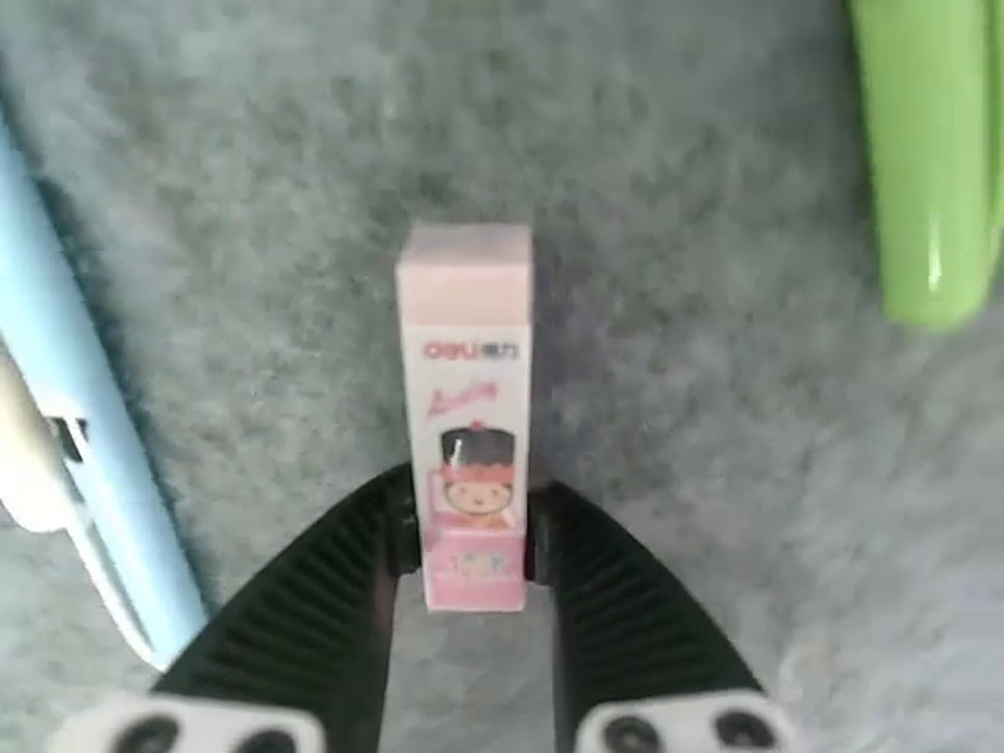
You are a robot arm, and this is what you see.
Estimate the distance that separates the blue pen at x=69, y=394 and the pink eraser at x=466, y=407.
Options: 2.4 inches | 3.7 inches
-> 2.4 inches
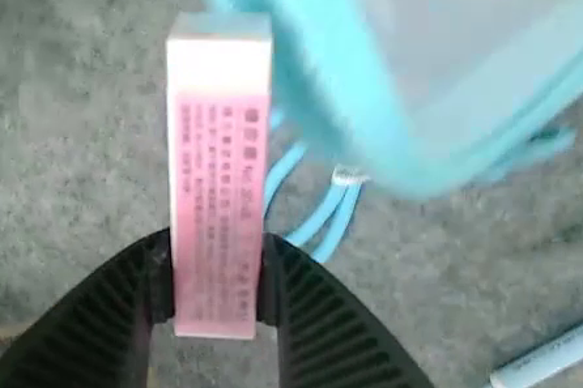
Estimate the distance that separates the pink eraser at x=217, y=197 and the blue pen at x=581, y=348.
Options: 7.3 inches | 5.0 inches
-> 7.3 inches
